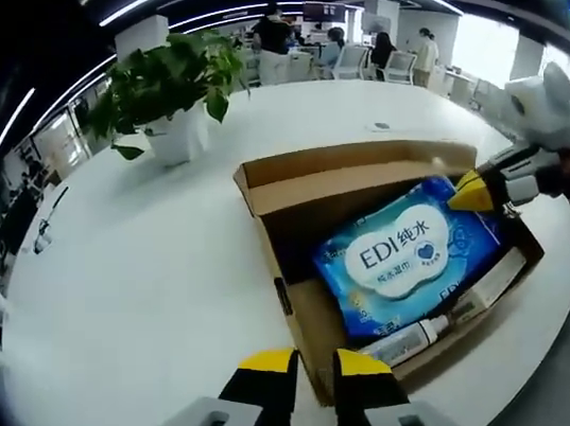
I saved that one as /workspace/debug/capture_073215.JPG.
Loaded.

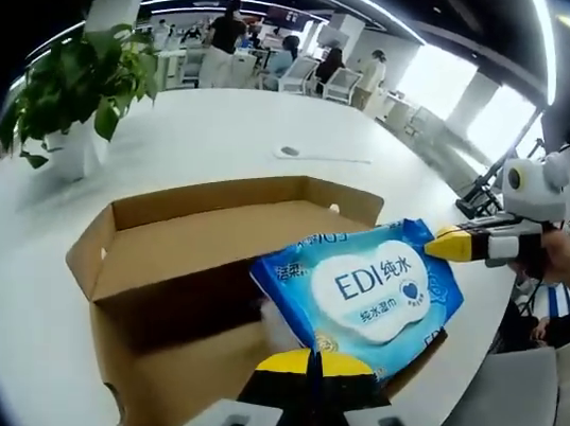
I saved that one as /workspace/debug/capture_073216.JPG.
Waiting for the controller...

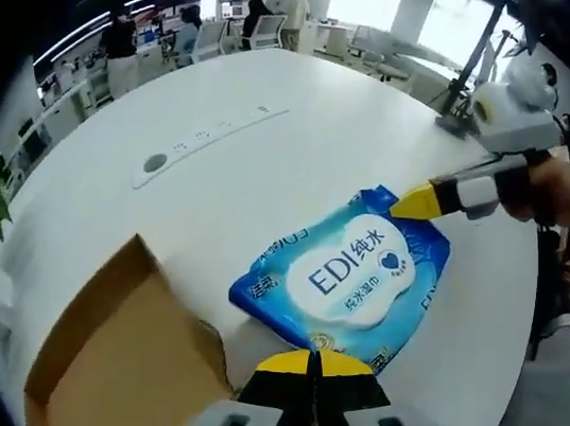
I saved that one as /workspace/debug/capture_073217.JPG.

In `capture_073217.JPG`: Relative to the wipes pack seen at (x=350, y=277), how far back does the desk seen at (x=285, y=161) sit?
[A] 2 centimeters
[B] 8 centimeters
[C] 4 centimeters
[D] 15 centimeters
D
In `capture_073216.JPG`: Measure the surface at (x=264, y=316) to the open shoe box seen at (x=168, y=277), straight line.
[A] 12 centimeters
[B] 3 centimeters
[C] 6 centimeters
A
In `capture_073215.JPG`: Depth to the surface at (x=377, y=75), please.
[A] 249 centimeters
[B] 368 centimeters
A
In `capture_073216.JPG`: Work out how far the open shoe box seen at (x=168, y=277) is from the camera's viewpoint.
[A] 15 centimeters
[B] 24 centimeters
A
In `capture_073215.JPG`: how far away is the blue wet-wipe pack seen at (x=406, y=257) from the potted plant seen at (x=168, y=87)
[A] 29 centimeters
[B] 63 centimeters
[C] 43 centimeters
C
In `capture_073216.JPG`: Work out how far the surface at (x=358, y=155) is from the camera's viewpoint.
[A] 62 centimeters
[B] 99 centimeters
A
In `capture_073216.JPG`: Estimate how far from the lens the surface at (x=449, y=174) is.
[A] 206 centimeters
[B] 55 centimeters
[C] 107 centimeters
A
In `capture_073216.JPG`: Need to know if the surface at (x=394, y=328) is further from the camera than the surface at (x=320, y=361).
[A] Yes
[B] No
A
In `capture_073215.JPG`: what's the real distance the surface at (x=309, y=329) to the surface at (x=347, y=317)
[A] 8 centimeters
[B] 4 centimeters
B
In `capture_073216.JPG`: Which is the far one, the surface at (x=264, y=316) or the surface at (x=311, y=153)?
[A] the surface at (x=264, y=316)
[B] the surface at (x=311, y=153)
B
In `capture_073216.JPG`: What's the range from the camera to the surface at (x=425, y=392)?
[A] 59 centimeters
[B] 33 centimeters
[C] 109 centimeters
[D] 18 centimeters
D
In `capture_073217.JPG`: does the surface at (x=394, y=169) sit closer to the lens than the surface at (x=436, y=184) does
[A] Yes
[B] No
B
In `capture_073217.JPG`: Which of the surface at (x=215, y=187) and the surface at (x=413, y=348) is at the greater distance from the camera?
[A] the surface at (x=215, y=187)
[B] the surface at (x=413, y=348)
A
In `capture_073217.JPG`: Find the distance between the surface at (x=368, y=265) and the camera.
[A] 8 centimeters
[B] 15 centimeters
B
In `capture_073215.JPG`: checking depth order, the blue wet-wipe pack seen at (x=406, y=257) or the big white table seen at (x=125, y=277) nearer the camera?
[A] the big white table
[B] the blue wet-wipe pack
B
